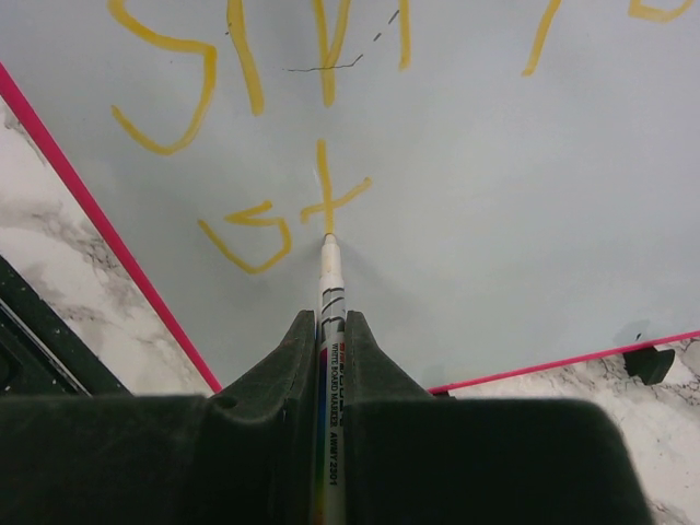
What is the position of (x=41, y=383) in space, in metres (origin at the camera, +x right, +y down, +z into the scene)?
(-0.233, 0.088, 0.316)

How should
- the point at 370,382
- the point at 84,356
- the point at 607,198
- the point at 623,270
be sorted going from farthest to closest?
the point at 84,356, the point at 623,270, the point at 607,198, the point at 370,382

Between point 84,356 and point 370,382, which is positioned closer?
point 370,382

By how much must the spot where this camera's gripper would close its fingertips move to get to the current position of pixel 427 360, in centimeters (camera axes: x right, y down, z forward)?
(5.2, 3.9, 11.6)

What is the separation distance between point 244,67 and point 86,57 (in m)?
0.044

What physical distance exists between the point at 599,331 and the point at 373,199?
19.8 centimetres

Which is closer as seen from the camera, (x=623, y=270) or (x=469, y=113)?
(x=469, y=113)

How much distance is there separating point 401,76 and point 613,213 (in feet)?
0.429

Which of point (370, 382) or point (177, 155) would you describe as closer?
point (370, 382)

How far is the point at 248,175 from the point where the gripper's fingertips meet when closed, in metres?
0.062

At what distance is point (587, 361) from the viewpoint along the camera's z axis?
1.039ft

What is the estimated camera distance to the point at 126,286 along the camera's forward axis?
0.322 meters

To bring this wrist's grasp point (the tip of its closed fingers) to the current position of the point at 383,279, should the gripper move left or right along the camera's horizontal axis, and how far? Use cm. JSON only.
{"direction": "right", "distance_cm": 2.1}

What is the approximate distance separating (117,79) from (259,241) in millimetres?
76

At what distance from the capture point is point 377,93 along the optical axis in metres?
0.144

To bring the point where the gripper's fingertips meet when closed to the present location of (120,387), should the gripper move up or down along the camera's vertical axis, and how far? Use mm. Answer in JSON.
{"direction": "down", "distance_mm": 72}

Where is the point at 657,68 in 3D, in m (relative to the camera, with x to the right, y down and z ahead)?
(0.112, -0.072, 0.156)

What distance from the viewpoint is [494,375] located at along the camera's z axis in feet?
0.966

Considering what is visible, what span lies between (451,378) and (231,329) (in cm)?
15.3

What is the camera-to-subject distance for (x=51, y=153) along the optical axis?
139 millimetres

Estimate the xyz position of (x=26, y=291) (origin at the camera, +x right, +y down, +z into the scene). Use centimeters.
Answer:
(-25.1, 2.0, 32.6)

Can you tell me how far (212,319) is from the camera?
20.5 cm

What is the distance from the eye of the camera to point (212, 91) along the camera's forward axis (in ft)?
0.441

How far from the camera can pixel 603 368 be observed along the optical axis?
1.037 ft

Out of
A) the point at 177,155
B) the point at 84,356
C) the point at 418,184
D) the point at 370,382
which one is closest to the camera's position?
the point at 370,382

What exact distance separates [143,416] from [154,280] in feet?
0.539

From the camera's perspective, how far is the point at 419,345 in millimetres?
252
